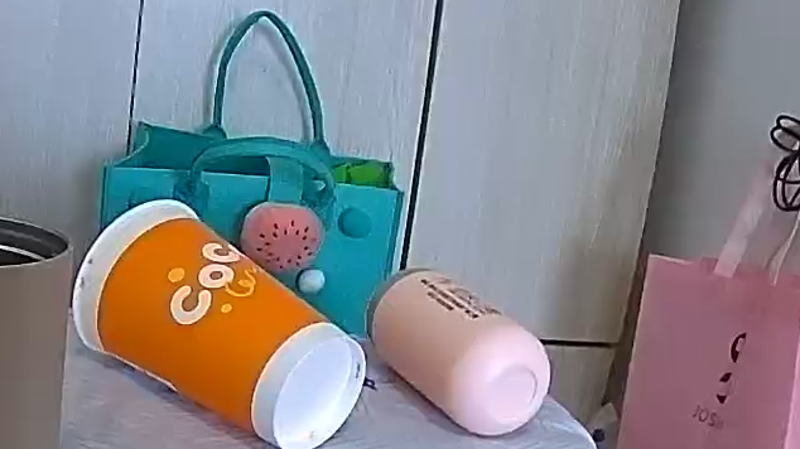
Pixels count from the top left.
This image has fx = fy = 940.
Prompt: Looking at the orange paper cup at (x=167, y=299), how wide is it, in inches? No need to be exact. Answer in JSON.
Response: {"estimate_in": 3}

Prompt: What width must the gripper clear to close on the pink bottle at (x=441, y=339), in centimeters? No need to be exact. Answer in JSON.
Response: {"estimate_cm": 6}

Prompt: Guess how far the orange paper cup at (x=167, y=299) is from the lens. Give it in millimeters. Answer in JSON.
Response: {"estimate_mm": 445}

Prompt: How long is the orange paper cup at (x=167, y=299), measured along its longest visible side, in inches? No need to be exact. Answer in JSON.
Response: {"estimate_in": 6}

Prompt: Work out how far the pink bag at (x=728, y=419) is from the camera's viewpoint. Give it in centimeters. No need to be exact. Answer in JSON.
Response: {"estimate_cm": 92}

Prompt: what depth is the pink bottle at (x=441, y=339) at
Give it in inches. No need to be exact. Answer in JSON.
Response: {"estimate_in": 19}

